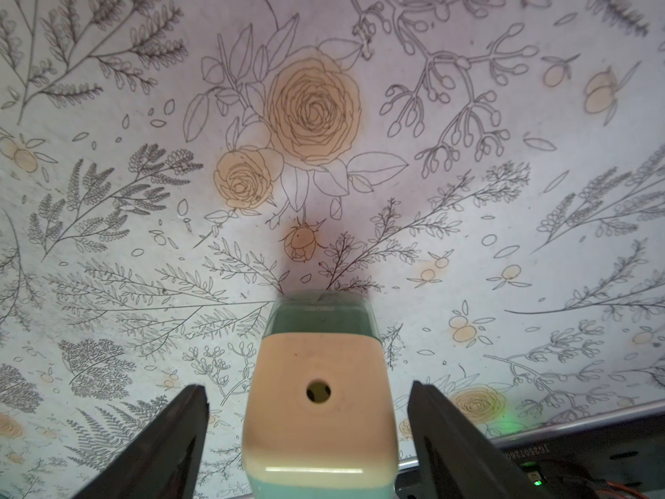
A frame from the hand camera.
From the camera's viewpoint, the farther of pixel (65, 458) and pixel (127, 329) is pixel (65, 458).
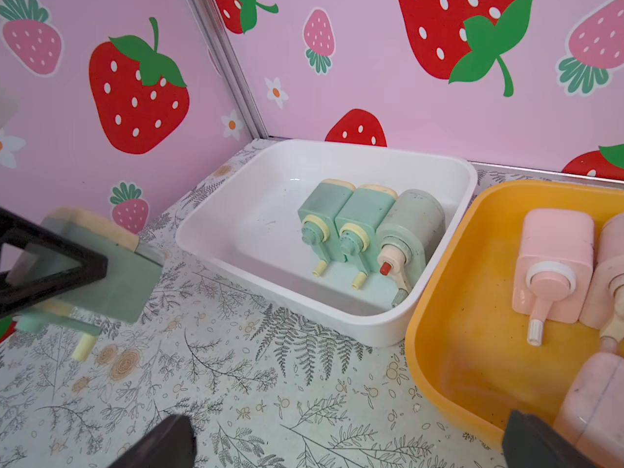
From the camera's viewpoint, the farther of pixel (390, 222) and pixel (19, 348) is pixel (19, 348).
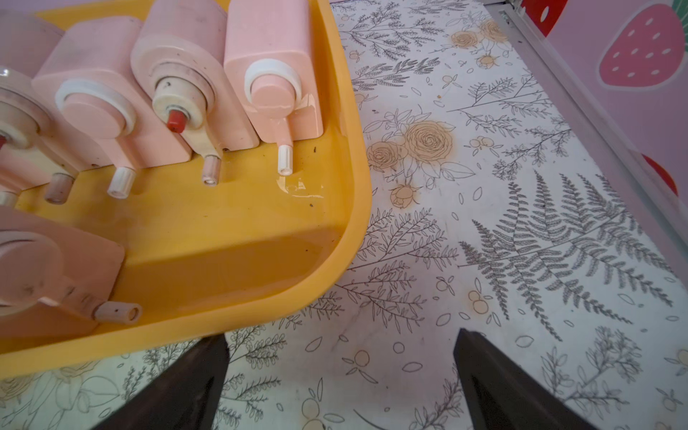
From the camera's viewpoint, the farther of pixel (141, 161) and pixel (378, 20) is pixel (378, 20).
